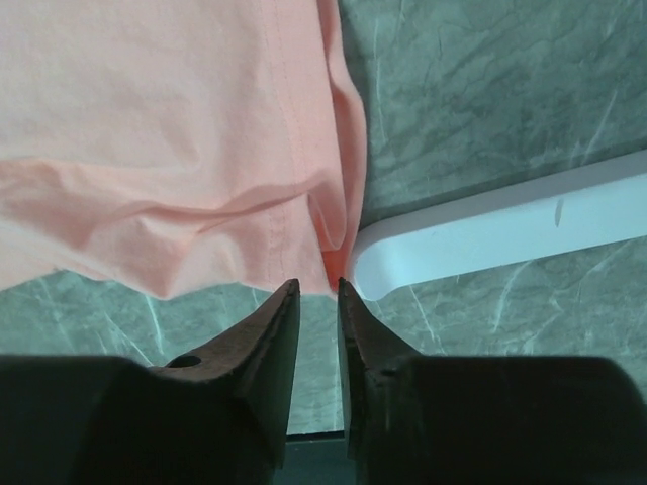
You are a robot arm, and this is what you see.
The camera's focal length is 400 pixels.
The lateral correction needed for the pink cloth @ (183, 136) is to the left.
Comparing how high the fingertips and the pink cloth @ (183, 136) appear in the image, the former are lower.
